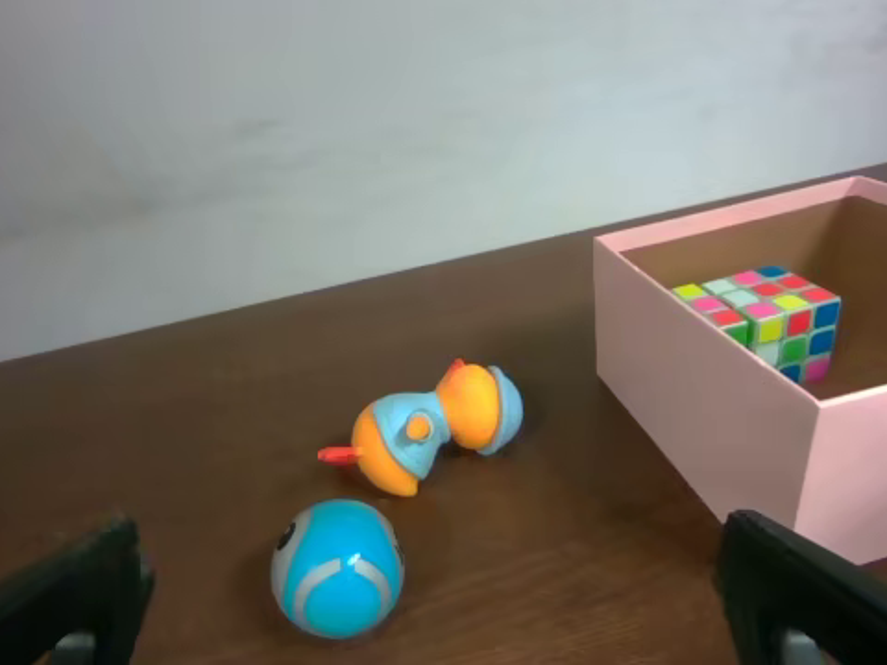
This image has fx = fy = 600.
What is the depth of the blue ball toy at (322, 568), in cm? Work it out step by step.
True span: about 5.6 cm
Edge pixels: (272, 568), (401, 568)
Apparent span = 401 - 272 = 129 px
Depth = focal length * true span / apparent span = 600 * 5.6 / 129 = 26.0 cm
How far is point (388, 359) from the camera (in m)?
0.487
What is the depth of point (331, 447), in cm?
36.3
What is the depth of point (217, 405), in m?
0.467
